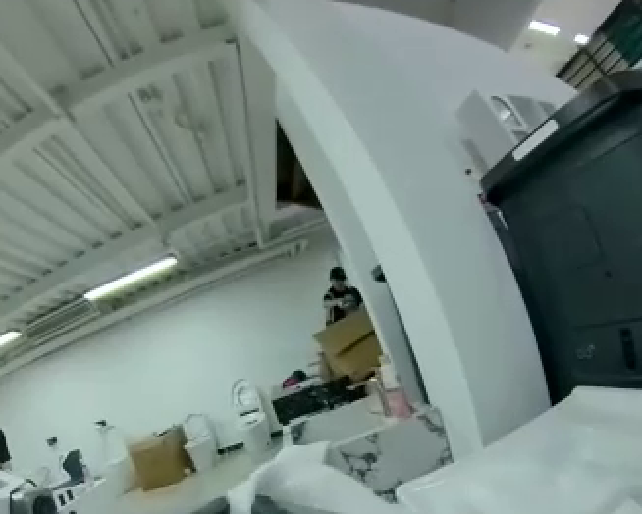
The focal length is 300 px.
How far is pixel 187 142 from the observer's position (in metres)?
2.27

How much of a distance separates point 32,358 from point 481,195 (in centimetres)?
545.1

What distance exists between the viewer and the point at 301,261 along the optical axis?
4575 mm

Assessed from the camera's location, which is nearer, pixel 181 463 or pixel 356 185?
pixel 356 185

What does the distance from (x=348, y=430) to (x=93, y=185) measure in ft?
8.34

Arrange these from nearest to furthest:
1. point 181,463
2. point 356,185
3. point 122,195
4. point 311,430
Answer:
point 356,185 < point 311,430 < point 122,195 < point 181,463

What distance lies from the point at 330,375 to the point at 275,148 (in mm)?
1847

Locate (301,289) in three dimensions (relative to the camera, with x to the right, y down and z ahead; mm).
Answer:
(-280, 466, 4417)

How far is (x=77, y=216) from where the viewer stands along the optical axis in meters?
2.19

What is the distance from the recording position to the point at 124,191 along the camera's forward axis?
2222mm

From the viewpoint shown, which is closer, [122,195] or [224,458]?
[122,195]

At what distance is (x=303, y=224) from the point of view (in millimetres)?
4133

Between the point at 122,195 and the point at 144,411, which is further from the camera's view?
the point at 144,411

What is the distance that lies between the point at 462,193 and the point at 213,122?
204.3 cm

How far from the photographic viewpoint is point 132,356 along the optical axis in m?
3.57

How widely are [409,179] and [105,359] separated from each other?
15.094 ft

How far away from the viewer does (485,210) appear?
0.79m

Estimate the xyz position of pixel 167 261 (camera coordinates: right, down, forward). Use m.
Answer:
(-1.669, -0.018, 3.060)

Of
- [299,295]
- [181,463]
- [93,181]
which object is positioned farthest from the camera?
[299,295]

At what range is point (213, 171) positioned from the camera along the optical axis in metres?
2.75

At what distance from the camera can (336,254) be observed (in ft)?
15.52

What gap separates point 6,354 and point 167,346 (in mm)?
2802

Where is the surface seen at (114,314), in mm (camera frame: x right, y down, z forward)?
(-2913, 676, 3544)
